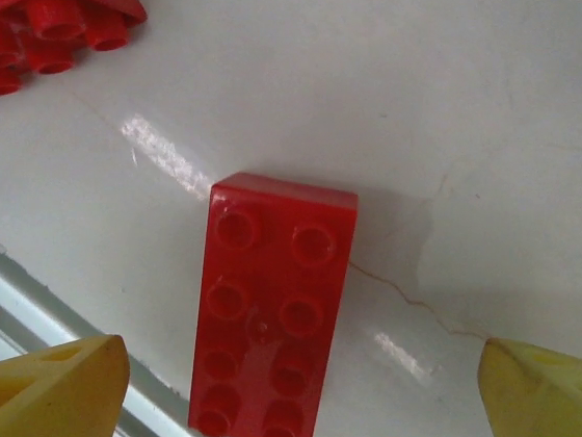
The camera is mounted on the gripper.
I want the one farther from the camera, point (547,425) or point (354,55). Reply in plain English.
It would be point (354,55).
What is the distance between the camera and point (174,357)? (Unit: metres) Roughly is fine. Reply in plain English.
It's about 0.12 meters away.
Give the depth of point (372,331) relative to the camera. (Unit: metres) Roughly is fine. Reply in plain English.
I'd estimate 0.11 meters.
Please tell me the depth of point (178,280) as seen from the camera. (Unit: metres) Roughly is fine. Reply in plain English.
About 0.12 meters.
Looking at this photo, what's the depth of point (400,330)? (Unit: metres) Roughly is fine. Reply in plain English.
Approximately 0.11 meters.
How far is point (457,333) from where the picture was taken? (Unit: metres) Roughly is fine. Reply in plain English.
Around 0.11 meters.
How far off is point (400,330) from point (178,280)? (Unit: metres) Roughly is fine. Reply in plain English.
The distance is about 0.06 meters.
